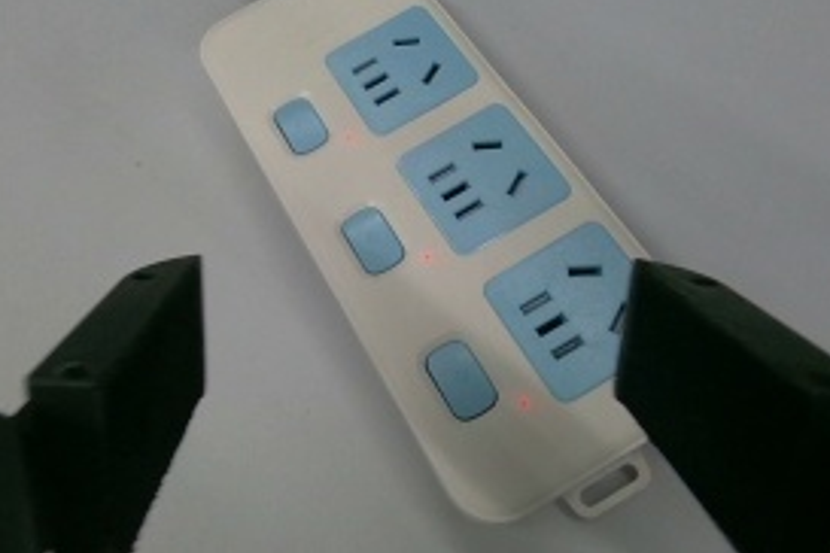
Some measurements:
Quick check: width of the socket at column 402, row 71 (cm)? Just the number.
3.3

